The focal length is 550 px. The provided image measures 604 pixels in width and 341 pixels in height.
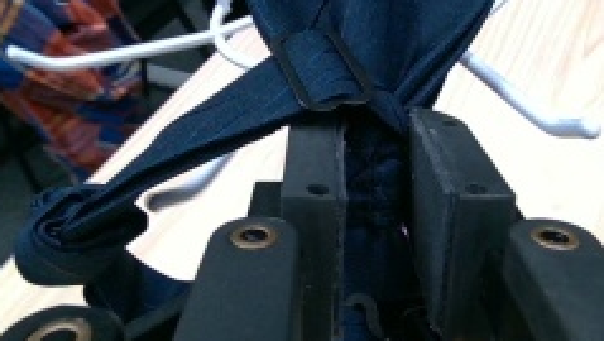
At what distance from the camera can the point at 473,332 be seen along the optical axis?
8.6cm

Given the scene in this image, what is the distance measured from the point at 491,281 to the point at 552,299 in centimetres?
2.0

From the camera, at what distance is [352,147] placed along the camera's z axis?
0.369 feet

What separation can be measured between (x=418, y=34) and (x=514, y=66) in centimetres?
34.2

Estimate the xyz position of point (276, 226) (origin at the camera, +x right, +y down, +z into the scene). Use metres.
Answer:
(-0.003, 0.008, 0.079)

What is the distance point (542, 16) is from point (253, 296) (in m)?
0.476

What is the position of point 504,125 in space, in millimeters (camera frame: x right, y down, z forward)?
(147, -33, 388)

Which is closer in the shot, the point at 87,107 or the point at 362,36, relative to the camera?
the point at 362,36

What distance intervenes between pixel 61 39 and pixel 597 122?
33.62 inches

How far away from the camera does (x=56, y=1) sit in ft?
3.031

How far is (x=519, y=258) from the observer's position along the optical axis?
0.070m

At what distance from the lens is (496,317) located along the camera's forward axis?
80 mm

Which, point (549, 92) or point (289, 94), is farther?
point (549, 92)

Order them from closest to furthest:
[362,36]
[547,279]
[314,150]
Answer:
[547,279]
[314,150]
[362,36]

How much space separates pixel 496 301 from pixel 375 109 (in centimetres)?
4.4

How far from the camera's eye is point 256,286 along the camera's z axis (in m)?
0.067

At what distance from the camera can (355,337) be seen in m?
0.108

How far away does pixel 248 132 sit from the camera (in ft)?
0.350

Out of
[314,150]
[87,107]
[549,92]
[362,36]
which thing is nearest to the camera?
[314,150]

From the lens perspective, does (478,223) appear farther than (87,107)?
No

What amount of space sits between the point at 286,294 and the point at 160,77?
1.882 m

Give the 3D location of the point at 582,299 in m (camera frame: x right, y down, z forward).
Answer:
(0.032, 0.015, 0.061)

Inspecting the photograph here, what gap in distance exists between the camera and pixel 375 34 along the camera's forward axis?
0.396 feet
